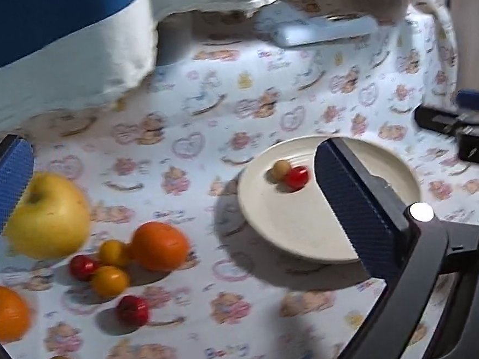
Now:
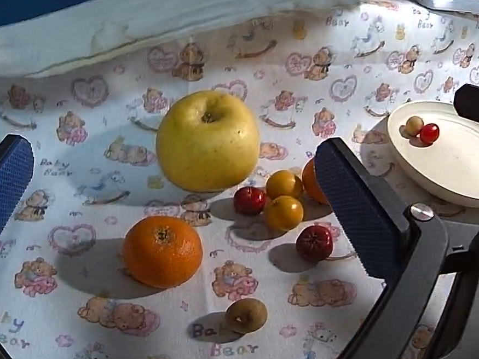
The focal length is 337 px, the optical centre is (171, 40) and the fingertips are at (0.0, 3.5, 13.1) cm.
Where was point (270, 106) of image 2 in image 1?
[110, 173]
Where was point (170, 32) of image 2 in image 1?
out of view
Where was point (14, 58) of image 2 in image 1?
out of view
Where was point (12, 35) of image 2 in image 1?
out of view
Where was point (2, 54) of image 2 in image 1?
out of view
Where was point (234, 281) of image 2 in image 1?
[62, 339]
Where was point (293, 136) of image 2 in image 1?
[141, 197]
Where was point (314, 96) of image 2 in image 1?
[156, 157]
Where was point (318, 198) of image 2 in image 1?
[148, 265]
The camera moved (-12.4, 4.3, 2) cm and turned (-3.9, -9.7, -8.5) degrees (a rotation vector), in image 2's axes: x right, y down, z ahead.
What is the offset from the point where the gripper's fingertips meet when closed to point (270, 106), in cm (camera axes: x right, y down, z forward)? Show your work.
In image 1: (110, 173)
Lens distortion: too large to triangulate
Depth ≈ 32.5 cm
Right of the camera ≈ 10.0 cm
Down from the camera ≈ 6.6 cm
From the fingertips = (right, down, depth) - fingertips = (10.0, 6.6, 32.5) - (0.0, 3.5, 13.1) = (10.0, 3.1, 19.4) cm
Between the fingers? no
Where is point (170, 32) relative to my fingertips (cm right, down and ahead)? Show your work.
In image 1: out of view, so can't triangulate
Depth ≈ 23.2 cm
Right of the camera = (x - centre x) · depth / focal length = (170 - 171) · 23.2 / 337 = -0.1 cm
Down from the camera = (y - centre y) · depth / focal length = (32 - 40) · 23.2 / 337 = -0.6 cm
From the fingertips = (right, down, depth) - fingertips = (-0.1, -0.6, 23.2) - (0.0, 3.5, 13.1) = (-0.1, -4.1, 10.1) cm
Between the fingers? no
